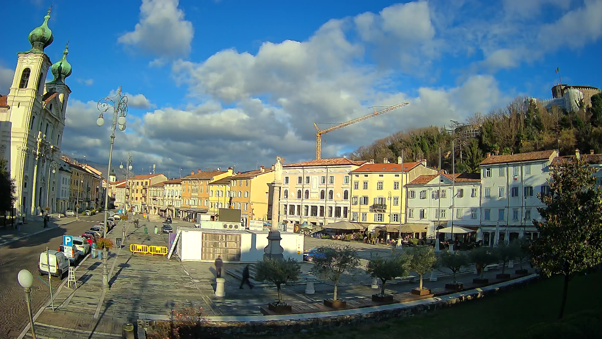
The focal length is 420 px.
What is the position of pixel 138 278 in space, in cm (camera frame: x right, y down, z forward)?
(-888, 595, 2275)

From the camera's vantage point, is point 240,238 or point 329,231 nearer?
point 240,238

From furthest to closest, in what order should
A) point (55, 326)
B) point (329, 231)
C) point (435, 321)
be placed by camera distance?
point (329, 231) > point (435, 321) > point (55, 326)

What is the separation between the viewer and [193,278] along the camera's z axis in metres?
23.8

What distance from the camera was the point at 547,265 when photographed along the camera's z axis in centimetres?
1552

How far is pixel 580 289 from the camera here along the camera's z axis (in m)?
20.2

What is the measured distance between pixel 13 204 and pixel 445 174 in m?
54.3

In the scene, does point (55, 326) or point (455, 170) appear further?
point (455, 170)

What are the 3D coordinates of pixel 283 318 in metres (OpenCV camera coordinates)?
(-0.61, 5.28, 14.78)

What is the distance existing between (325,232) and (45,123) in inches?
1957

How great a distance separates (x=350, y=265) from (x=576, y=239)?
8.44 metres

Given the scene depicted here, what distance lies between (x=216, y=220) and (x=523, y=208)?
107 ft

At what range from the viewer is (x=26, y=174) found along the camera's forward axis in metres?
62.3

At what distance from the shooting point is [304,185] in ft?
227

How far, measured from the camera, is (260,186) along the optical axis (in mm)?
77500

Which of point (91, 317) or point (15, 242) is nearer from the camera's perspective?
point (91, 317)

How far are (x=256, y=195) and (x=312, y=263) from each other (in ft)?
157

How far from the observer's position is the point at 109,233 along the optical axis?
4859 cm

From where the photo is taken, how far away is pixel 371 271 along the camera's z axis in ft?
61.8

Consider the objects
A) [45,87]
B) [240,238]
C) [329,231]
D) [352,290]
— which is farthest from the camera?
[45,87]

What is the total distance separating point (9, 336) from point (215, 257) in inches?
762

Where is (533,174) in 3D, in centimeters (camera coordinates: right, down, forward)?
(2495, 56, 4478)

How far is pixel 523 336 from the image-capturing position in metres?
9.42
